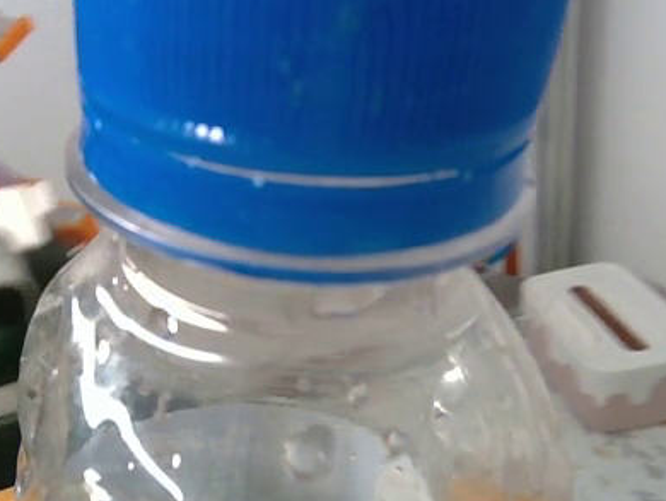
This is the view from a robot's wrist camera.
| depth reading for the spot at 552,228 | 0.985 m |
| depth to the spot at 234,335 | 0.076 m |
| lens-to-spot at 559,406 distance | 0.778 m |
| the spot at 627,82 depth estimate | 0.857 m |
